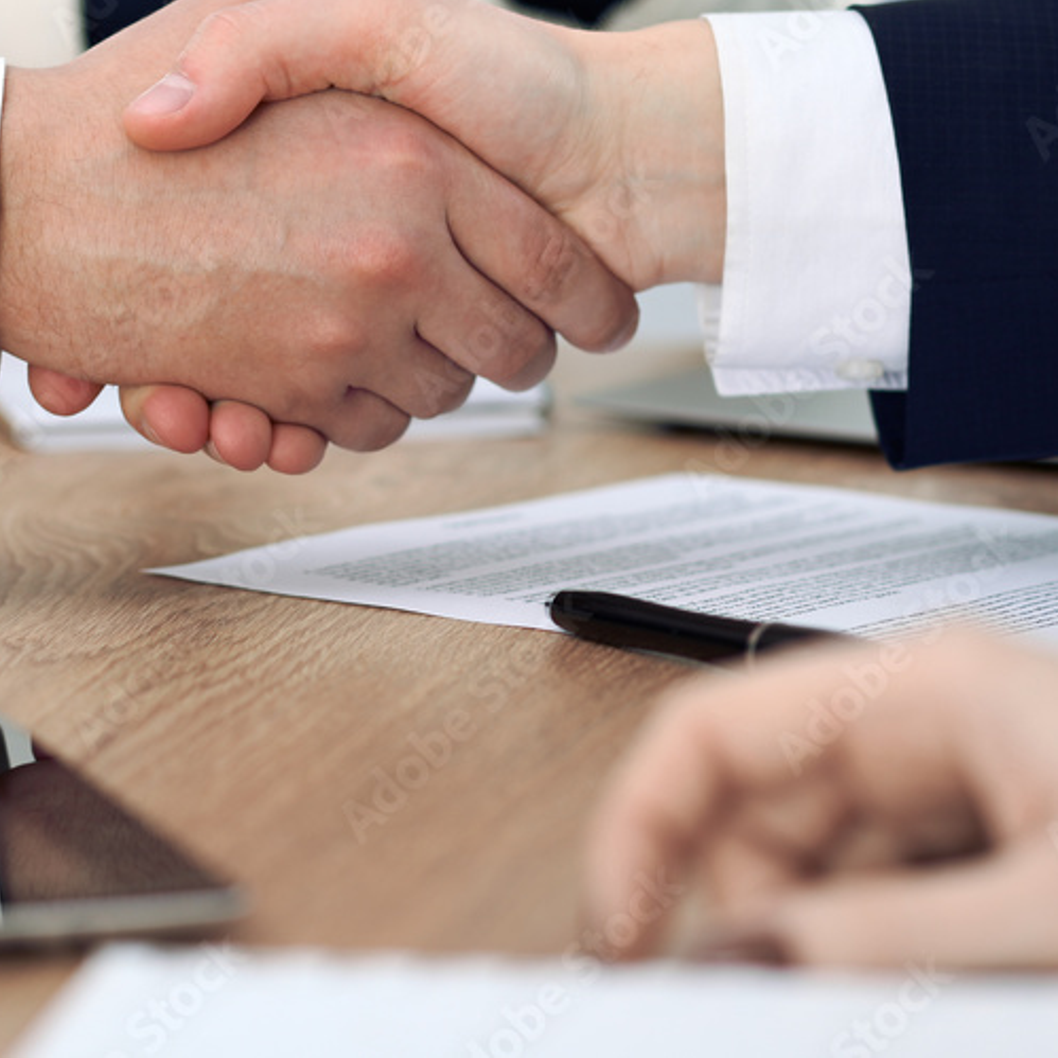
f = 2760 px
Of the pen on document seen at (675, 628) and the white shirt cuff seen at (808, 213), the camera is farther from the white shirt cuff.
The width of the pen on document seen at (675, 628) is 0.4 inches.
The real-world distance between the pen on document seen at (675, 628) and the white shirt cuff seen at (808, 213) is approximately 6.5 inches.
